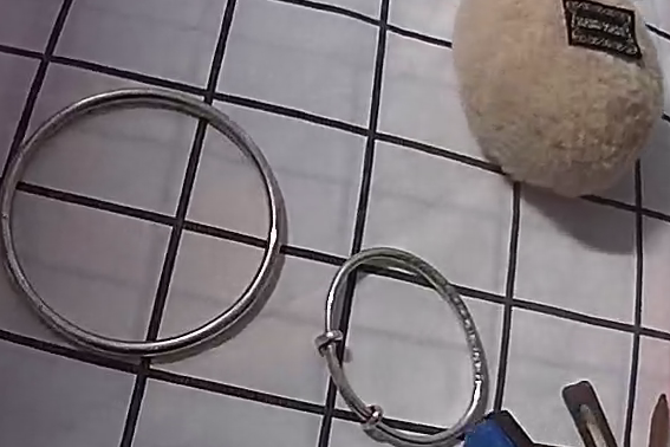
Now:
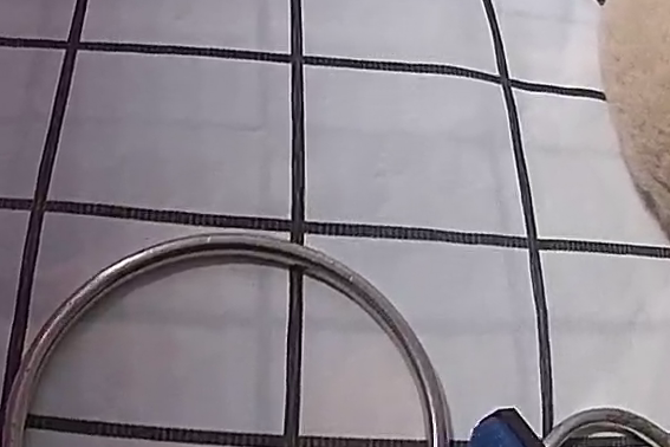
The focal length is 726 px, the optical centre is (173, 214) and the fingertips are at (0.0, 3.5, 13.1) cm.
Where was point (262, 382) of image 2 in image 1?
[167, 183]
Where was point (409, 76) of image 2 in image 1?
[311, 10]
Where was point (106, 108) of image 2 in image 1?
[100, 1]
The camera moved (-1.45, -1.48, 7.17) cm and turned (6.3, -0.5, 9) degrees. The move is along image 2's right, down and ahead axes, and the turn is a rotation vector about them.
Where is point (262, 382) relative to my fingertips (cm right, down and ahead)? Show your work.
In image 1: (167, 183)
Lens distortion: small
Without the rotation = (167, 183) rotated by (-6.3, 0.5, -9) degrees = (175, 263)
Disparity in y = 263 - 382 = -119 px
Pixels from centre = 263 - 214 = 49 px
Depth = (focal length * move down - pixels from centre * move ahead) / disparity = (726 * (-1.48) - 49 * 7.17) / (-119) = (-1074.48 - 351.33) / (-119) = -1425.81 / (-119) = 12.0 cm
Right of the camera = (x - centre x) * depth / focal length = (262 - 173) * 12.0 / 726 = 1.5 cm
Down from the camera = (y - centre y) * depth / focal length = (382 - 214) * 12.0 / 726 = 2.8 cm
From the fingertips = (right, down, depth) - fingertips = (1.5, 2.8, 12.0) - (0.0, 3.5, 13.1) = (1.5, -0.7, -1.1) cm
Would closing now pinch that exact spot? yes
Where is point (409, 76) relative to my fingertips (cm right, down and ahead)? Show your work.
In image 1: (311, 10)
Lens distortion: large, but it mostly cancels out here
Without the rotation = (311, 10) rotated by (-6.3, 0.5, -9) degrees = (287, 74)
Disparity in x = 287 - 409 = -122 px
Pixels from centre = 287 - 173 = 114 px
Depth = (focal length * move right - pixels from centre * move ahead) / disparity = (726 * (-1.45) - 114 * 7.17) / (-122) = (-1052.7 - 817.38) / (-122) = -1870.08 / (-122) = 15.3 cm
Right of the camera ~ 5.2 cm
Down from the camera ~ -3.1 cm
From the fingertips = (right, down, depth) - fingertips = (5.2, -3.1, 15.3) - (0.0, 3.5, 13.1) = (5.2, -6.6, 2.2) cm
Would closing now pinch that exact spot? no
